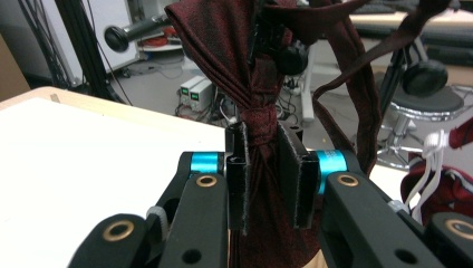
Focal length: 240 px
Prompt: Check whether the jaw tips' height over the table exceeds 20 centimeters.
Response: no

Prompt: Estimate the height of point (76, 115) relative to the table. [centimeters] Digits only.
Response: 0.0

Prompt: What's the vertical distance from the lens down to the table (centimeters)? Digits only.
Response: 21.6

